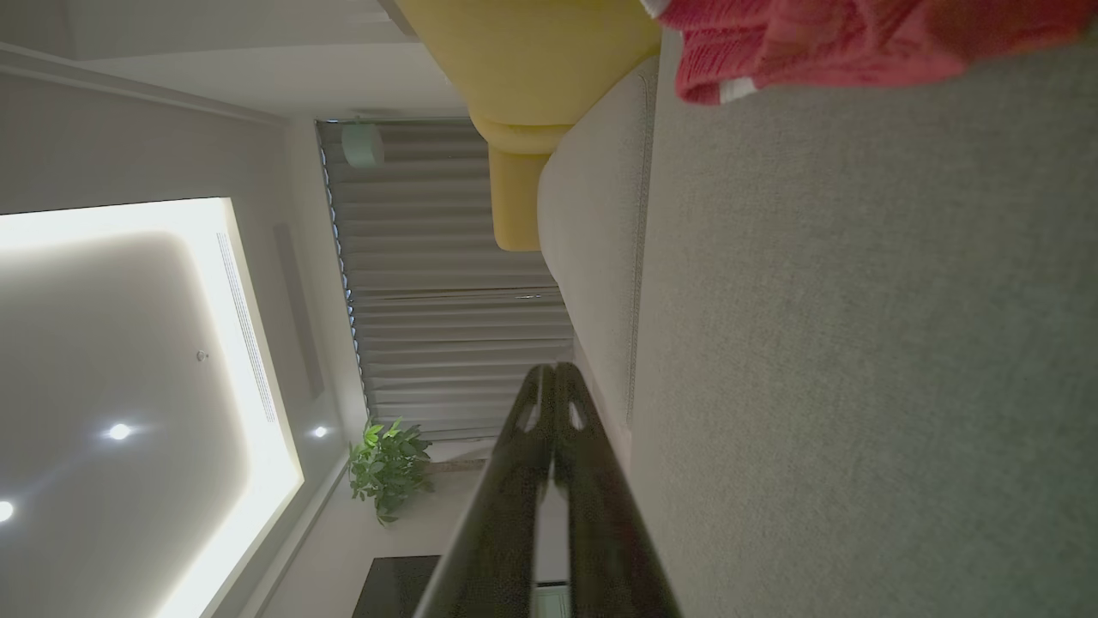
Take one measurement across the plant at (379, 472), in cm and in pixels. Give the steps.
Real size: about 56.8 cm
Edge pixels: (351, 474), (424, 470)
Size in pixels = sqrt((424 - 351)^2 + (474 - 470)^2) = 73 px
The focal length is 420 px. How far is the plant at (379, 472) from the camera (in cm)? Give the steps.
Depth = focal length * real size / size in pixels = 420 * 56.8 / 73 = 326.8 cm
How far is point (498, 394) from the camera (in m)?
4.18
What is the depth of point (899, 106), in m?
0.12
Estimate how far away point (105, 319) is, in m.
1.91
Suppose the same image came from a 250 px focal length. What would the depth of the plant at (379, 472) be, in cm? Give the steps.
Depth = focal length * real size / size in pixels = 250 * 56.8 / 73 = 194.5 cm
